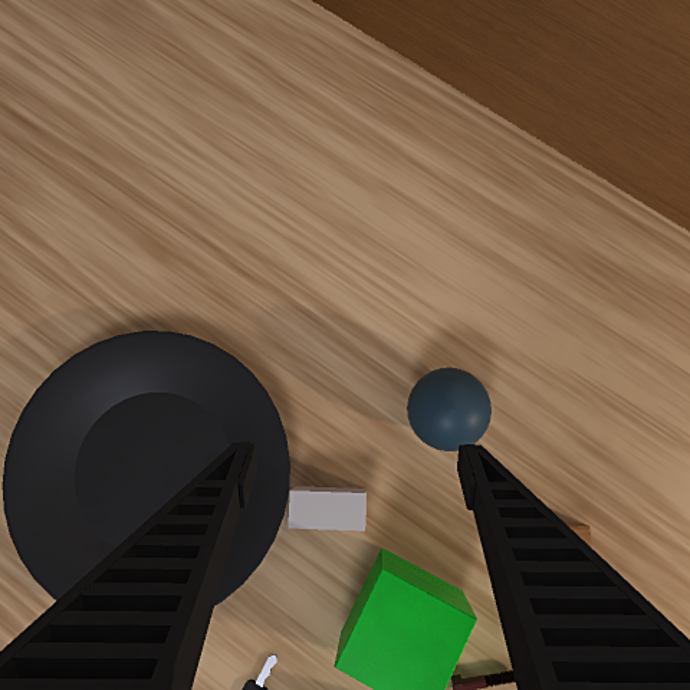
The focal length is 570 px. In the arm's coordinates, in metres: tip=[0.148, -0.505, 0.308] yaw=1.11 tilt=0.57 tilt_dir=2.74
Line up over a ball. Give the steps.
Ball: at (449, 408)
Where the gripper would land: (372, 440)
Gap right in the picture ≈ 0.049 m
Gap up in the picture ≈ 0.020 m
Picture right, in the arm's axes = (cos(yaw), sin(yaw)) = (cos(1.11), sin(1.11)) = (0.445, 0.896)
Picture up, in the arm's axes = (-sin(yaw), cos(yaw)) = (-0.896, 0.445)
Move = gap right × picture right + gap up × picture up = 0.049 × (0.445, 0.896) + 0.020 × (-0.896, 0.445) = (0.004, 0.053) m
New position = tip + move = (0.148, -0.505) + (0.004, 0.053) = (0.152, -0.452) m
Distance to move = √(0.004² + 0.053²) = 0.053 m
Lined up before the move (within 0.02 m)? 0.053 ≥ 0.02, so no
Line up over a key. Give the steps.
Key: at (262, 676)
Where the gripper would land: (372, 440)
Gap right in the picture ≈ -0.076 m
Gap up in the picture ≈ -0.163 m
Picture right, in the arm's axes = (cos(yaw), sin(yaw)) = (cos(1.11), sin(1.11)) = (0.445, 0.896)
Picture up, in the arm's axes = (-sin(yaw), cos(yaw)) = (-0.896, 0.445)
Move = gap right × picture right + gap up × picture up = -0.076 × (0.445, 0.896) + (-0.163) × (-0.896, 0.445) = (0.112, -0.141) m
New position = tip + move = (0.148, -0.505) + (0.112, -0.141) = (0.260, -0.646) m
Distance to move = √(0.112² + (-0.141)²) = 0.180 m
Lined up before the move (within 0.02 m)? 0.180 ≥ 0.02, so no
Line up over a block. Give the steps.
Block: at (328, 508)
Where the gripper would land: (372, 440)
Gap right in the picture ≈ -0.029 m
Gap up in the picture ≈ -0.046 m
Picture right, in the arm's axes = (cos(yaw), sin(yaw)) = (cos(1.11), sin(1.11)) = (0.445, 0.896)
Picture up, in the arm's axes = (-sin(yaw), cos(yaw)) = (-0.896, 0.445)
Move = gap right × picture right + gap up × picture up = -0.029 × (0.445, 0.896) + (-0.046) × (-0.896, 0.445) = (0.028, -0.046) m
New position = tip + move = (0.148, -0.505) + (0.028, -0.046) = (0.176, -0.551) m
Distance to move = √(0.028² + (-0.046)²) = 0.054 m
Lined up before the move (within 0.02 m)? 0.054 ≥ 0.02, so no
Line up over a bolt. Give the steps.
Bolt: at (482, 680)
Where the gripper would land: (372, 440)
Gap right in the picture ≈ 0.075 m
Gap up in the picture ≈ -0.159 m
Picture right, in the arm's axes = (cos(yaw), sin(yaw)) = (cos(1.11), sin(1.11)) = (0.445, 0.896)
Picture up, in the arm's axes = (-sin(yaw), cos(yaw)) = (-0.896, 0.445)
Move = gap right × picture right + gap up × picture up = 0.075 × (0.445, 0.896) + (-0.159) × (-0.896, 0.445) = (0.176, -0.004) m
New position = tip + move = (0.148, -0.505) + (0.176, -0.004) = (0.324, -0.509) m
Distance to move = √(0.176² + (-0.004)²) = 0.176 m
Lined up before the move (within 0.02 m)? 0.176 ≥ 0.02, so no
